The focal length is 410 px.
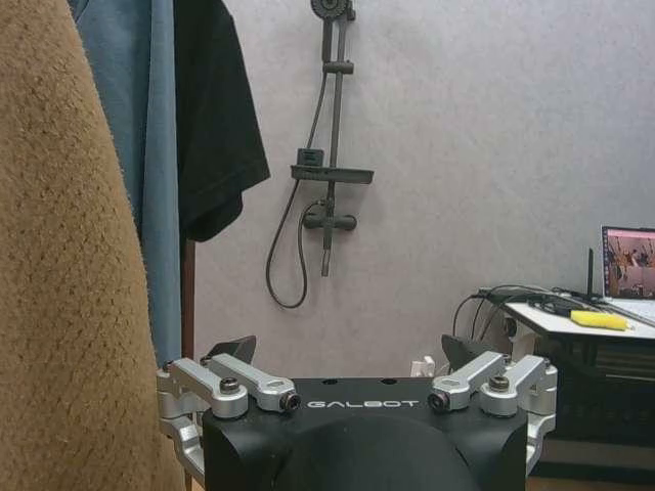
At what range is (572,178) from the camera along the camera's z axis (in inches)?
56.53

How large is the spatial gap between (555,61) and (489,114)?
0.921ft

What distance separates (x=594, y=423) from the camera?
1328 mm

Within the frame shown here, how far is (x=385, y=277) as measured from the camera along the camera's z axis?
1.496 metres

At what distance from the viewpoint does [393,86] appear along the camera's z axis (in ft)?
4.648

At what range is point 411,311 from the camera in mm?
1507

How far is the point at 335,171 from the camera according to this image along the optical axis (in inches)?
52.49

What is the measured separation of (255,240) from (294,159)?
33.1 cm

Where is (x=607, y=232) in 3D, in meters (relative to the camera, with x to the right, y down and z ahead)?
(0.864, -0.058, 1.250)

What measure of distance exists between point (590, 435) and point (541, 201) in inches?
31.54

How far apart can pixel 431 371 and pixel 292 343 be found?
53.4 centimetres

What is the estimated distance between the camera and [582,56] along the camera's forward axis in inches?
54.59

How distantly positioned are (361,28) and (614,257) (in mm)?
1122

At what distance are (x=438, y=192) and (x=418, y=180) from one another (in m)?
0.086

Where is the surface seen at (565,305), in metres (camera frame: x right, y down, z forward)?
(0.676, 0.155, 1.153)

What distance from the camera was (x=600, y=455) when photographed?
155.9 cm

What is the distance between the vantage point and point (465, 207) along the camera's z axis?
1.458m

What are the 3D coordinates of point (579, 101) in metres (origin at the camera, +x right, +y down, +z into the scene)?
(0.875, -0.524, 1.404)
